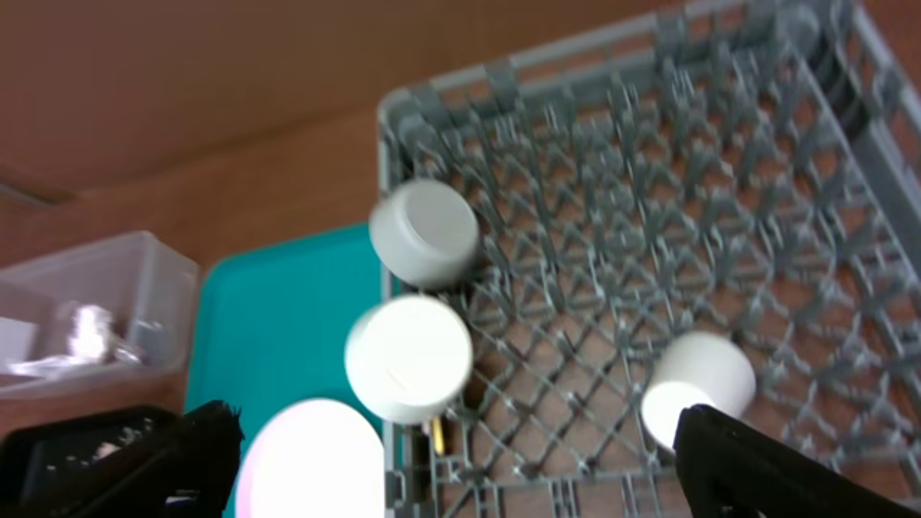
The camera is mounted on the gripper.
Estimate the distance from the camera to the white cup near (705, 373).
Approximately 0.348 metres.
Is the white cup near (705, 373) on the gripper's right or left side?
Right.
